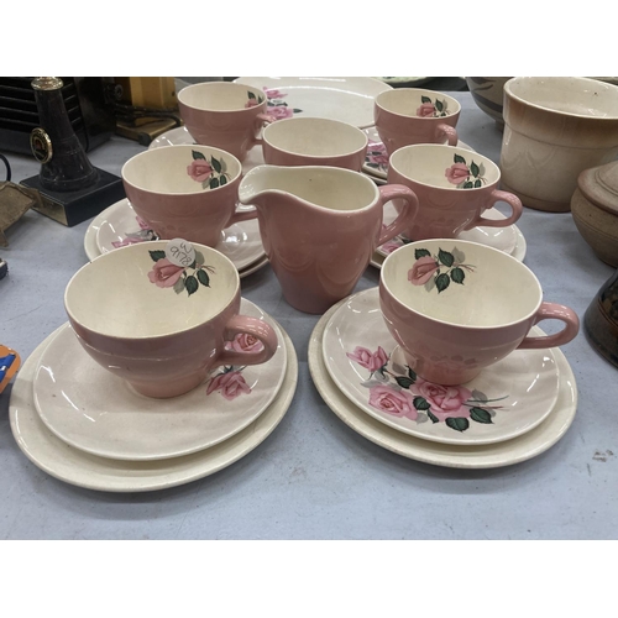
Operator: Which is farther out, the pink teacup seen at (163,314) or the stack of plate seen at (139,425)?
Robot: My answer is the pink teacup.
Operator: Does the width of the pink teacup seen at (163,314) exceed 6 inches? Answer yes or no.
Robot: No.
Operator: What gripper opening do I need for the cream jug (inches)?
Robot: Approximately 3.9 inches.
